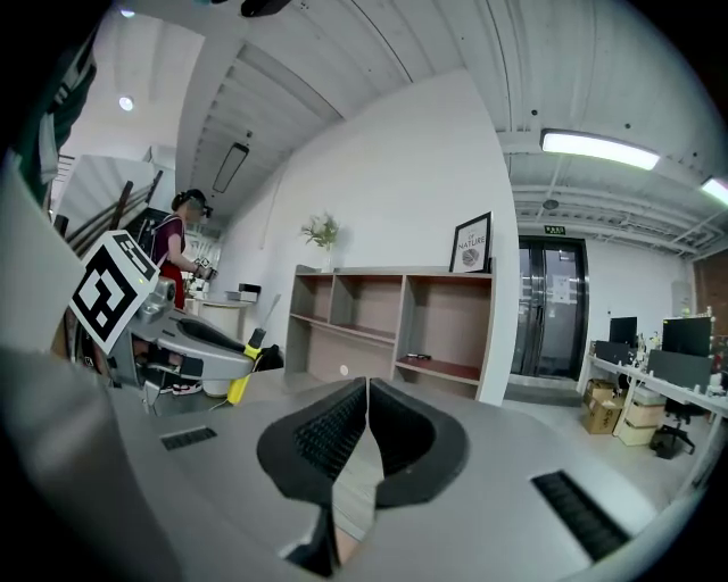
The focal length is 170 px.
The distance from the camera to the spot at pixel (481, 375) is 371 mm.
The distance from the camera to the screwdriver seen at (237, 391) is 138 mm.
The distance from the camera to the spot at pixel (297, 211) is 1291 mm.
